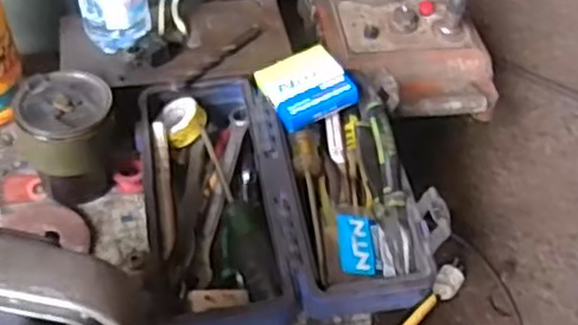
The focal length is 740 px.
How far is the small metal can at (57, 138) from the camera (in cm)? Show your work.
Endpoints: (68, 70), (68, 206)
Physical size ≈ 13.1 cm
Size in the image = 206 - 70 = 136 px
Depth = focal length * physical size / size in the image = 740 * 13.1 / 136 = 71.3 cm
